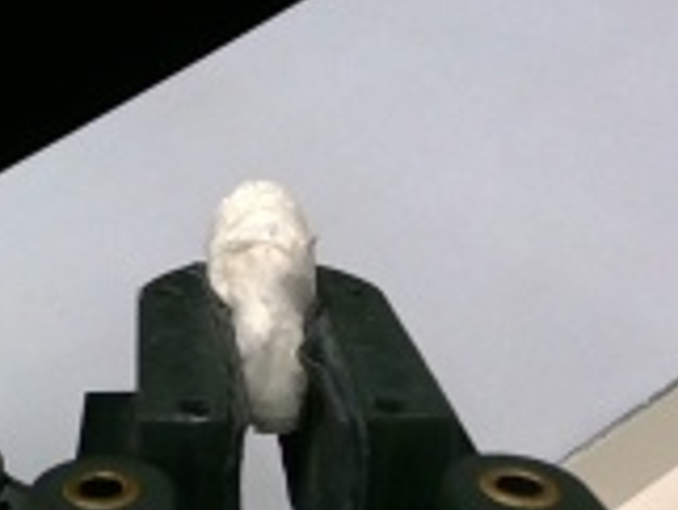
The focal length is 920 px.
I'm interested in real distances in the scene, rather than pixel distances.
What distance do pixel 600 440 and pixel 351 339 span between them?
153 millimetres

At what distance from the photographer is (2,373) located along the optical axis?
0.340m

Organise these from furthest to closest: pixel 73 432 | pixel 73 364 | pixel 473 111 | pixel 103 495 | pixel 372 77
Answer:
pixel 372 77 > pixel 473 111 > pixel 73 364 > pixel 73 432 > pixel 103 495

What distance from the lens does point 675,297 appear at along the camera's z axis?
280 millimetres

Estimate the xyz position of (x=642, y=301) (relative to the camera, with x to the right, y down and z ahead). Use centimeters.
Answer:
(8.5, 1.4, 28.2)

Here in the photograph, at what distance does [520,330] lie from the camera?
0.935 feet

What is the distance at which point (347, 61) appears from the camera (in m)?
0.450

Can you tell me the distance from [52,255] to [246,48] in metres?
0.168

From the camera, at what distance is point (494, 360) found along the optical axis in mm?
279

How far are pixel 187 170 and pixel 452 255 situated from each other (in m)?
0.147

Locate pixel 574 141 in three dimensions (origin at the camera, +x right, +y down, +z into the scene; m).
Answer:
(0.082, -0.040, 0.349)

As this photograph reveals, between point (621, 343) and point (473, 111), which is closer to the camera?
point (621, 343)

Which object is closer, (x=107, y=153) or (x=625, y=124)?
(x=625, y=124)

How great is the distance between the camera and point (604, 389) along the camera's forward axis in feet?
0.857

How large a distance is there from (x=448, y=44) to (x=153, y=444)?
14.91 inches

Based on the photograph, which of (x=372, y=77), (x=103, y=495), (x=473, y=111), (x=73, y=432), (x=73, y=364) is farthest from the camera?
(x=372, y=77)

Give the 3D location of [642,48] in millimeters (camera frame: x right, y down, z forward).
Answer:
(114, -79, 382)

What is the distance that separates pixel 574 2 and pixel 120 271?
22.9 centimetres

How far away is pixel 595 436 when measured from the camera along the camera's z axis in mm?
228

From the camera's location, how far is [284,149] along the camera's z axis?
40.4 cm

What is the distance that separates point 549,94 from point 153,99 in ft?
0.695

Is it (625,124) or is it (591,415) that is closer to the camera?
(591,415)

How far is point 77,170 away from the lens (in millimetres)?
448
